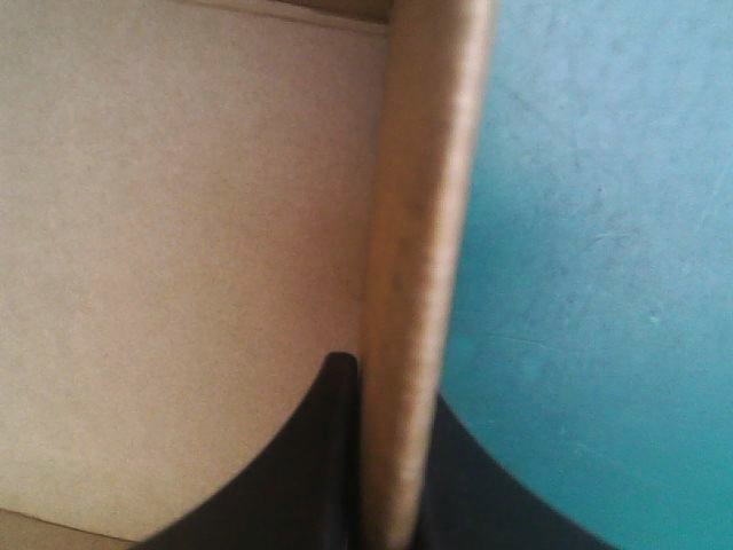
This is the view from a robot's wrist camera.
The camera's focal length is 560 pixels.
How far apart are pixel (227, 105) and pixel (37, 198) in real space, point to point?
65 millimeters
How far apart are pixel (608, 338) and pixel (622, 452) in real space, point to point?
37 millimeters
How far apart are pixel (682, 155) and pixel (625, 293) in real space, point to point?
39 millimeters
